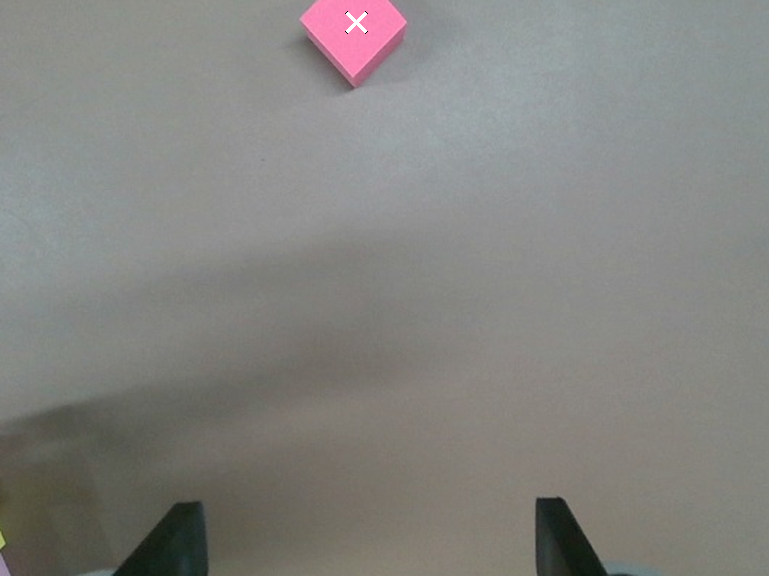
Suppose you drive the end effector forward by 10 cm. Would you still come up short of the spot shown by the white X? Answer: Yes
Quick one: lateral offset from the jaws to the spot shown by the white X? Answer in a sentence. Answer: The lateral shift required before the jaws line up with the spot shown by the white X is 2.7 cm left.
